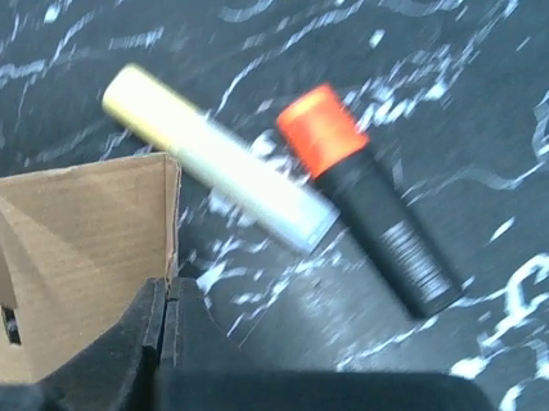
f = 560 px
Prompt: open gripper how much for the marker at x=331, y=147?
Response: 1.0 inches

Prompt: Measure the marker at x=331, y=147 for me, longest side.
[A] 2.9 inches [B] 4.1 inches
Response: [B] 4.1 inches

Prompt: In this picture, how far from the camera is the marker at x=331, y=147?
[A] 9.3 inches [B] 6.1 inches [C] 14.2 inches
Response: [A] 9.3 inches

